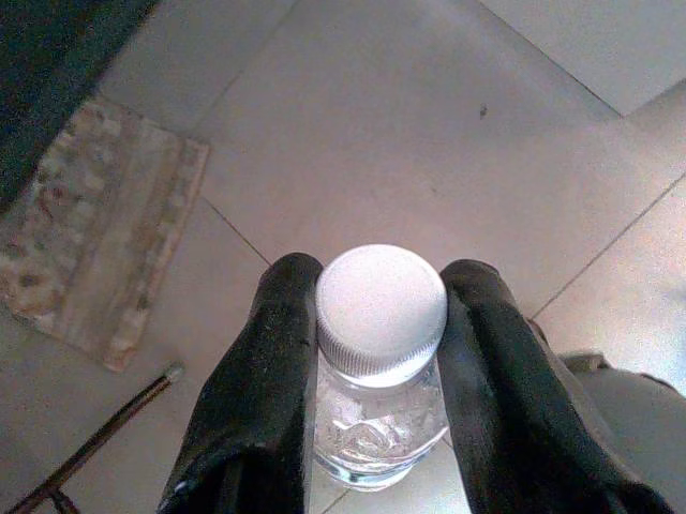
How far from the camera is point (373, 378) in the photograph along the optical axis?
0.08 meters

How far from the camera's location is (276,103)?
687 mm

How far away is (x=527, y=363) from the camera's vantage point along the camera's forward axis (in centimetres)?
6.3

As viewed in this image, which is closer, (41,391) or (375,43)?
(375,43)

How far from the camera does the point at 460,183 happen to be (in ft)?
2.08

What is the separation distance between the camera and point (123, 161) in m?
0.73

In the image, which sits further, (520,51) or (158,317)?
(158,317)

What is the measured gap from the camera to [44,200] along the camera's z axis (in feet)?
2.48

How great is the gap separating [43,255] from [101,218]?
13.1 centimetres

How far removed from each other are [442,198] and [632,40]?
0.29m

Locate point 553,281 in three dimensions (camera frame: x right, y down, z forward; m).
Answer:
(0.297, 0.037, 0.611)

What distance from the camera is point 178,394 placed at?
30.09 inches

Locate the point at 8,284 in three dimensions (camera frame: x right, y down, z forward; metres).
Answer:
(-0.597, 0.051, 0.752)

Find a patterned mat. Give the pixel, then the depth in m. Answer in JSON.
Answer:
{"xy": [95, 246], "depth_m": 0.748}

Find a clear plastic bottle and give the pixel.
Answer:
(377, 423)

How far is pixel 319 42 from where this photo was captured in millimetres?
667

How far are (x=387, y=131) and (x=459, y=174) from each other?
126 millimetres

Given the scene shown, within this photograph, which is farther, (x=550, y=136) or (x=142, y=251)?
(x=142, y=251)

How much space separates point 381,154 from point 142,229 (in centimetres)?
42.5

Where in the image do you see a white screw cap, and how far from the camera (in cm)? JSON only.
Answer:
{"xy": [382, 311], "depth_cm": 8.2}
